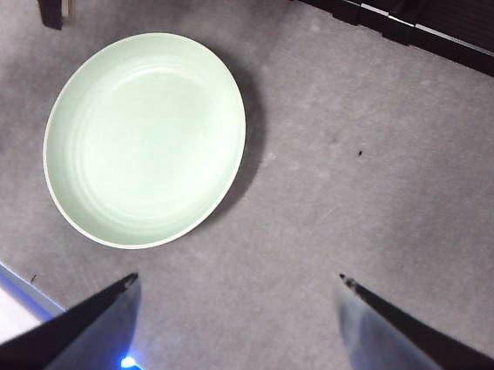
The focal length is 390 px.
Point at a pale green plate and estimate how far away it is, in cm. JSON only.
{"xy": [145, 141], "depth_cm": 37.7}
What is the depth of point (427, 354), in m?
0.084
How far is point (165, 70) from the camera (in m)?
0.379
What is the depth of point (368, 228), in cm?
31.8
